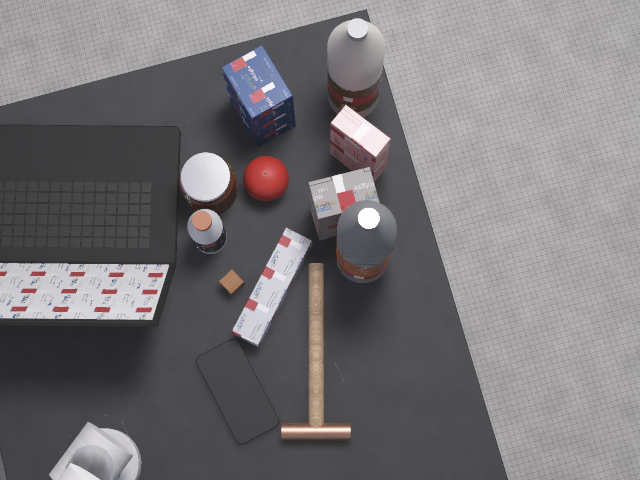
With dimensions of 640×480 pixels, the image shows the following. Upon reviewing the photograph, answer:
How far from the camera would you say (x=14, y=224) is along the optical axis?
6.480 feet

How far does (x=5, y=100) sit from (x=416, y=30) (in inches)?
38.46

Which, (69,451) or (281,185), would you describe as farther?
(281,185)

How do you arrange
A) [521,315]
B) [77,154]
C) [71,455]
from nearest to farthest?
[71,455] → [77,154] → [521,315]

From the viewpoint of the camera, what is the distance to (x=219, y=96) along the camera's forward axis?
2.027 m

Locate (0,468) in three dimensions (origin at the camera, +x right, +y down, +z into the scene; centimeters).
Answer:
(-70.3, 50.3, 261.9)

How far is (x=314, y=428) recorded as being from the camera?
189.5 cm

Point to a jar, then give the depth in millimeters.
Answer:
(208, 182), 1897 millimeters

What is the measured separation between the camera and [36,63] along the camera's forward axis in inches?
110.06

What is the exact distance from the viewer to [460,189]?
107.52 inches

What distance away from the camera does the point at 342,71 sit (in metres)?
1.791

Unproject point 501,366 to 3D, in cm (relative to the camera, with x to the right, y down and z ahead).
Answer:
(40.5, 28.2, 265.4)

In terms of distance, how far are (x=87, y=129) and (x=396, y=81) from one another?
981 millimetres

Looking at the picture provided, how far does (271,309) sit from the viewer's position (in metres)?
1.919

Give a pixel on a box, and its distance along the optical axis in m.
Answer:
(272,287), 1.926 m

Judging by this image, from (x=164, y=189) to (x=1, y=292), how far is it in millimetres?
318

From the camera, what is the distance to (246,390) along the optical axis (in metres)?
1.924

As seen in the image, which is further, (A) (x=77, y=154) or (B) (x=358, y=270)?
(A) (x=77, y=154)

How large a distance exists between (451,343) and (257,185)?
0.408 meters
